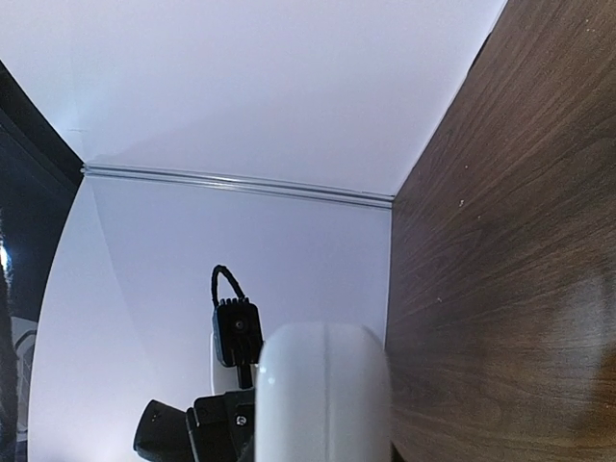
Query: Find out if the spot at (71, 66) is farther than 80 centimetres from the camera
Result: no
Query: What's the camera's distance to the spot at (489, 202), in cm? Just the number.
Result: 33.2
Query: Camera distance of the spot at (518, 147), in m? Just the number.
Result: 0.277
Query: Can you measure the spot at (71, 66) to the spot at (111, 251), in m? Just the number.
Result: 0.497
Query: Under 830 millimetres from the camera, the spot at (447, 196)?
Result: yes
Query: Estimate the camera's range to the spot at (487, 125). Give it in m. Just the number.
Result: 0.345
